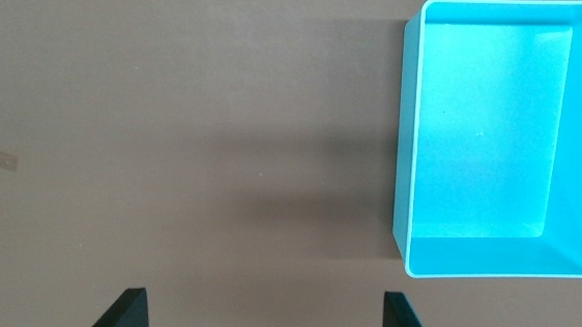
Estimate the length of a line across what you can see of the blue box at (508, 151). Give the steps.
True size ≈ 31.9 cm
Opposite edges: (507, 276), (511, 1)
Apparent size = sqrt((511 - 507)^2 + (276 - 1)^2) = 275 px
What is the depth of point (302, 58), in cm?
52.9
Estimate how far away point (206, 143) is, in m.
0.549
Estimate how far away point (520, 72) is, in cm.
53.2
